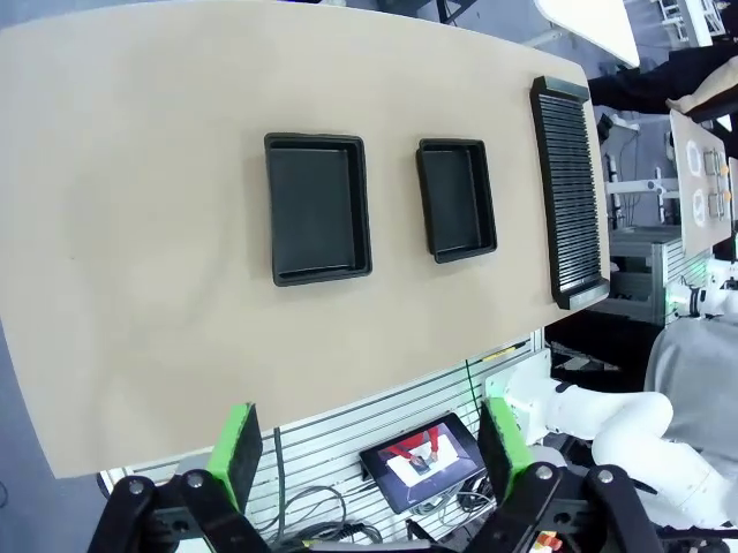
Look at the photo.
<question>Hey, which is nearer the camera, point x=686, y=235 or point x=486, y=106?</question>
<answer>Point x=486, y=106.</answer>
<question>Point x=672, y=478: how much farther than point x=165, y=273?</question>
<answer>Roughly 9.4 cm.</answer>
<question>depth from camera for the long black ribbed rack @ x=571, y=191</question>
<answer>Roughly 79.7 cm.</answer>
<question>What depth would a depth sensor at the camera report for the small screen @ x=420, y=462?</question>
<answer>Roughly 77.5 cm.</answer>
